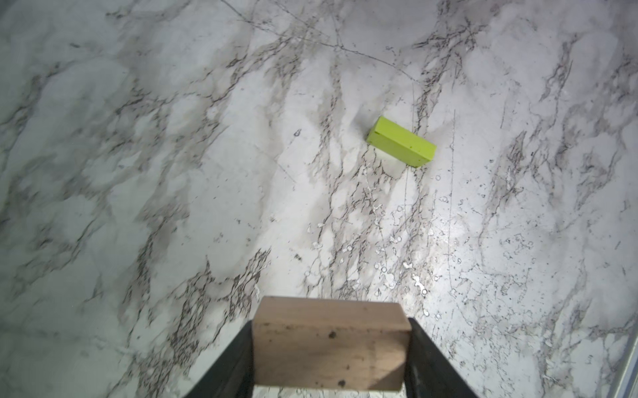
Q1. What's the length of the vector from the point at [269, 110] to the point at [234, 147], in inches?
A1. ~2.0 inches.

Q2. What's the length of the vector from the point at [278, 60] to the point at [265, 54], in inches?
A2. ~0.5 inches.

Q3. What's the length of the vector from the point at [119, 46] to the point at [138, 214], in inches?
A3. ~6.0 inches.

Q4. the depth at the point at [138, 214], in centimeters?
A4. ~20.5 centimeters.

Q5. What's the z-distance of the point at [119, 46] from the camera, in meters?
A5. ~0.214 meters.

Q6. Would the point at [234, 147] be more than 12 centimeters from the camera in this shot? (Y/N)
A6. Y.

